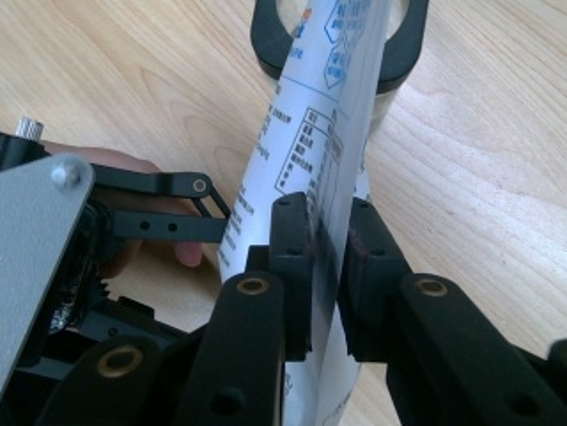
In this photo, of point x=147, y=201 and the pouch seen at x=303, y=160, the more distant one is point x=147, y=201.
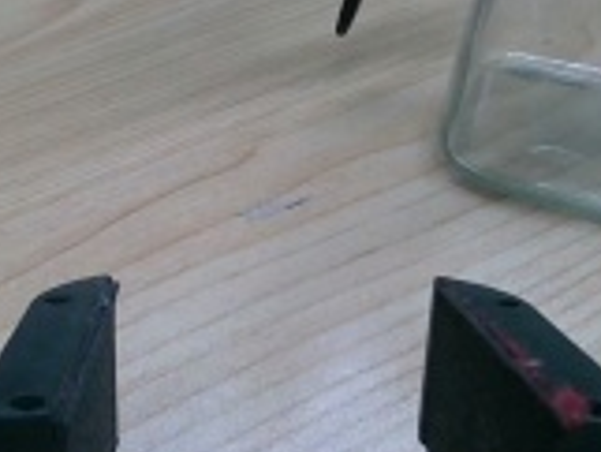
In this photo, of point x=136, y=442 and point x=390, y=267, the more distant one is point x=390, y=267.
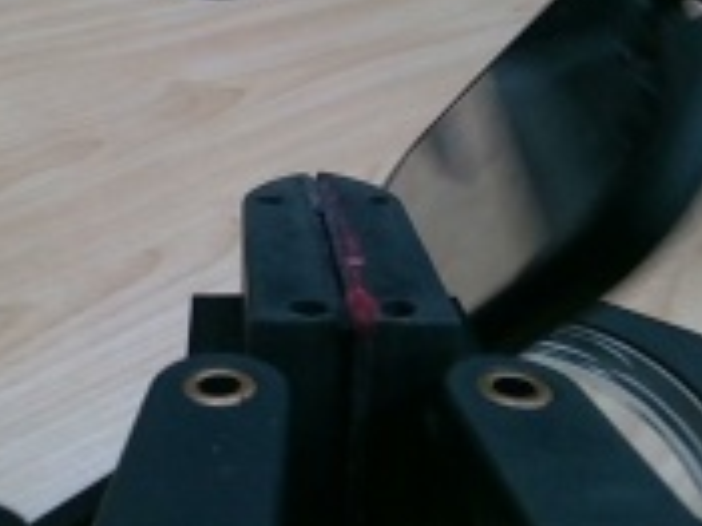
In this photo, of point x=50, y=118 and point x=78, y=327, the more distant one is point x=50, y=118.
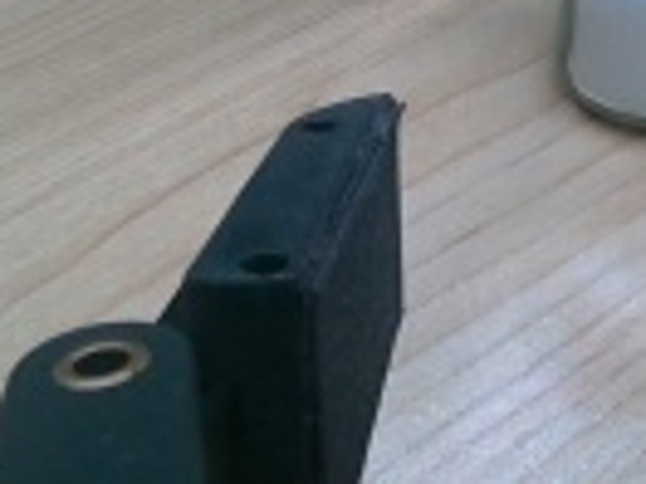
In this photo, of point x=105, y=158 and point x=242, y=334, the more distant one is point x=105, y=158.
